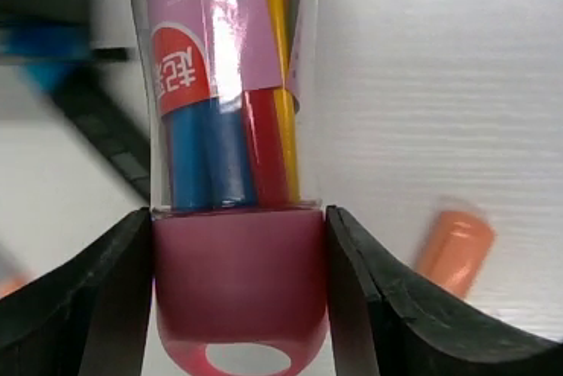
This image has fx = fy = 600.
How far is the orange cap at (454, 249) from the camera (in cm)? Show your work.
True size ≈ 2.3 cm
Opposite edges: (428, 236), (481, 263)
Size in pixels = √((481 − 428)² + (263 − 236)²) = 59 px
Depth = focal length × true size ÷ size in pixels = 600 × 2.3 ÷ 59 = 23.4 cm
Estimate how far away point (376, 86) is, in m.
0.257
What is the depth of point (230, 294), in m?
0.128
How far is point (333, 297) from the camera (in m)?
0.128
